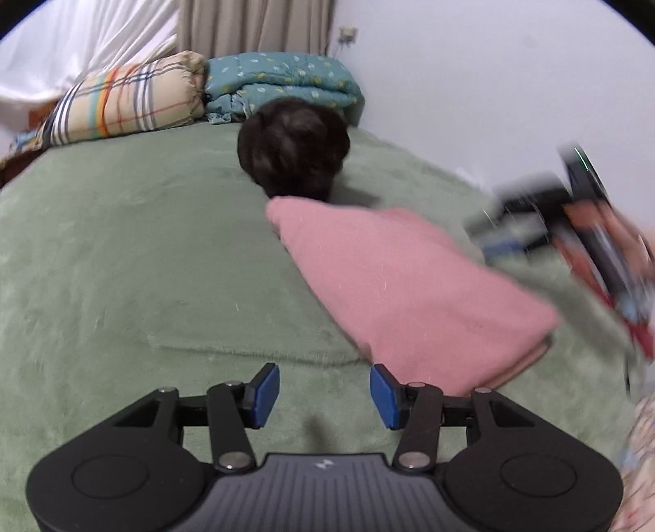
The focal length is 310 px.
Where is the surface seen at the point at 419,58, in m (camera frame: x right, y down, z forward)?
(0.343, -0.794, 0.932)

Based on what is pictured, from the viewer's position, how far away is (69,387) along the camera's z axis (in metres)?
0.166

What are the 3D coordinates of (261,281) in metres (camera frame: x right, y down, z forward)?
(-0.067, 0.015, 0.311)

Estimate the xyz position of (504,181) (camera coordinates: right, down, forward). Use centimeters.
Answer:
(49.4, -25.1, 74.3)

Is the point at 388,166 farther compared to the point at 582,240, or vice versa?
the point at 388,166

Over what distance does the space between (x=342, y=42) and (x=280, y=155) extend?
4.731 feet

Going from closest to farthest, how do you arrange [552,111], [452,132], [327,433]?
1. [327,433]
2. [552,111]
3. [452,132]

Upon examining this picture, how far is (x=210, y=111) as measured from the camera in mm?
1120

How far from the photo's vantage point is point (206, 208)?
43.4 centimetres

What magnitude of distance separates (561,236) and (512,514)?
1.195ft

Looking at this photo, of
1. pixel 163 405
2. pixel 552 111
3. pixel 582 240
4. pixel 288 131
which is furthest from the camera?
pixel 552 111

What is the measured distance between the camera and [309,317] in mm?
280

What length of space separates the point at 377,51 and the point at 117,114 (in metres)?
1.119

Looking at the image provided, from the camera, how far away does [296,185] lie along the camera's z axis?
460 mm

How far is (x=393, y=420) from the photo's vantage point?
9.8 cm

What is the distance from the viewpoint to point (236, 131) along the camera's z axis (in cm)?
94.2

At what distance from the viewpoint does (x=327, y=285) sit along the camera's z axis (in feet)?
0.908

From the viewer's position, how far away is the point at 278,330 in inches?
10.26

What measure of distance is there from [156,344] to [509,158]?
0.893 meters

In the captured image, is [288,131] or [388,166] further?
[388,166]

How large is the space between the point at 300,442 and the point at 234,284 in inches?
6.84

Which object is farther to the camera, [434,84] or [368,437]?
[434,84]

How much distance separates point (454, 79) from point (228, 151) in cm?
75.0
